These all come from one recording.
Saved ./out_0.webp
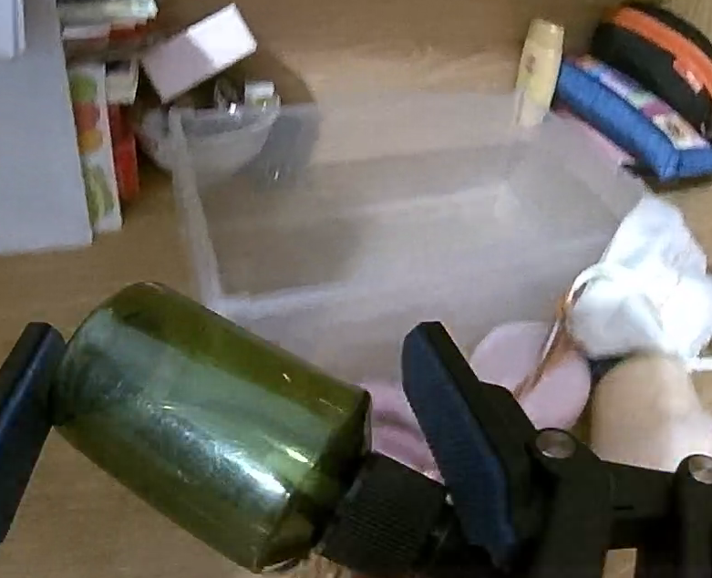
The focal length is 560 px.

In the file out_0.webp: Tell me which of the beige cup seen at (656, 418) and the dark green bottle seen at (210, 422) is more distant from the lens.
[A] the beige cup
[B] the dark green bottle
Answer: [A] the beige cup
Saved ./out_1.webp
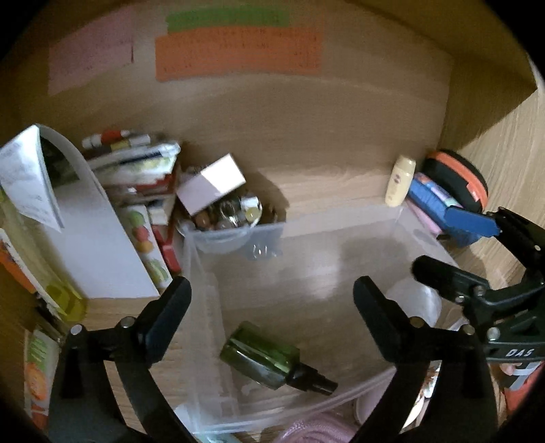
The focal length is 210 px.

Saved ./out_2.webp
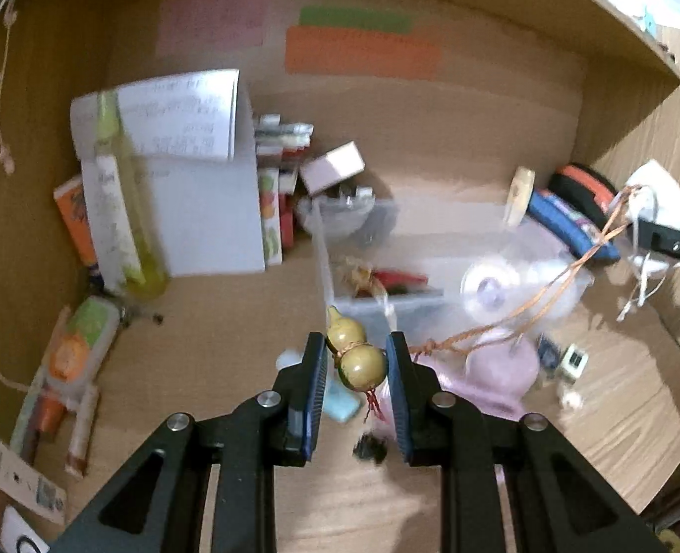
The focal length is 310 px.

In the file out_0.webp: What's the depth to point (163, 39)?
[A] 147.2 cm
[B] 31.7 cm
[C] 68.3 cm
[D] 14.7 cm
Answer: [B] 31.7 cm
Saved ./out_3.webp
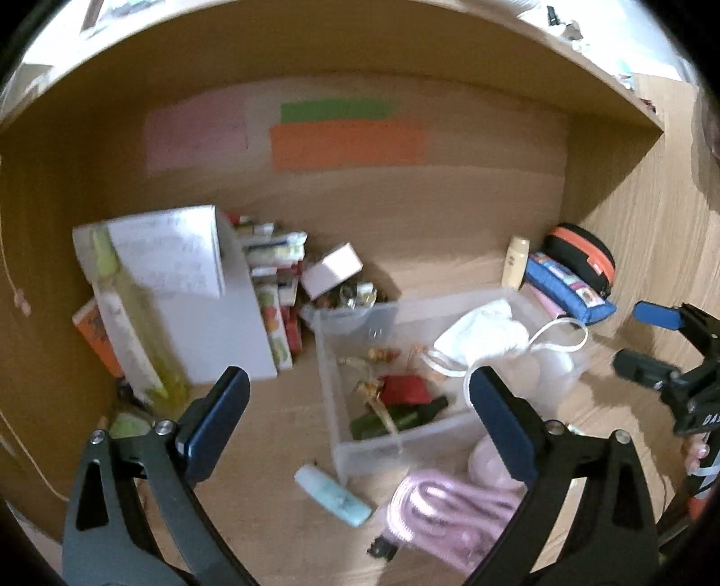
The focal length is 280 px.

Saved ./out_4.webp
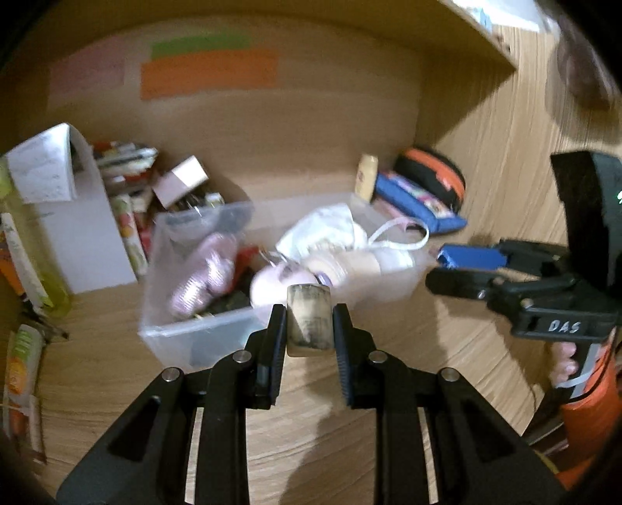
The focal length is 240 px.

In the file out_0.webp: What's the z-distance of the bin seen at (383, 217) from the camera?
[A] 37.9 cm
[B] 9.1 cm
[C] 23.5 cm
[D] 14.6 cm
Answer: [A] 37.9 cm
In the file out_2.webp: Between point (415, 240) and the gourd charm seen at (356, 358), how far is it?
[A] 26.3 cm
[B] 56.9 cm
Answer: [A] 26.3 cm
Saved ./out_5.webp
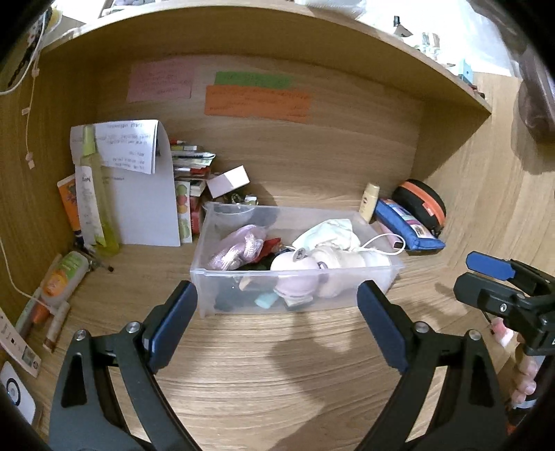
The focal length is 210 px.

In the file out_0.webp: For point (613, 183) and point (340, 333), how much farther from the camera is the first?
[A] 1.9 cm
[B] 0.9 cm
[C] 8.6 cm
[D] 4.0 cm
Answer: [C] 8.6 cm
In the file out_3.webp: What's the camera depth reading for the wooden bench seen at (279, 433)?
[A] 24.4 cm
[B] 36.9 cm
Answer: [A] 24.4 cm
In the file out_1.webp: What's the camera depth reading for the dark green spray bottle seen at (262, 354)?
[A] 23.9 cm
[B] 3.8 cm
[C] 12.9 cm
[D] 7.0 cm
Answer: [C] 12.9 cm
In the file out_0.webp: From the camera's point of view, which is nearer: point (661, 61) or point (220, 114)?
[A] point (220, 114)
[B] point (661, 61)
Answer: [A] point (220, 114)
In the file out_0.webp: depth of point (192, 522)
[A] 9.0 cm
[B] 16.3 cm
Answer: [A] 9.0 cm
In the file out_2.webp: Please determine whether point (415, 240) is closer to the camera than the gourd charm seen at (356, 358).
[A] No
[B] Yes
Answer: [A] No
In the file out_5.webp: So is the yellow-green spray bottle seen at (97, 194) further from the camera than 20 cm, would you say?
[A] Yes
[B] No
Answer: [A] Yes
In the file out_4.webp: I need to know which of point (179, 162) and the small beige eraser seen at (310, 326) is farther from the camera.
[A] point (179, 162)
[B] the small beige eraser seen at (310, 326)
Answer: [A] point (179, 162)
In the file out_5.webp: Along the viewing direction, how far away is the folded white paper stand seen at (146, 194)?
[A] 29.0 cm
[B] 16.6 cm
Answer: [A] 29.0 cm
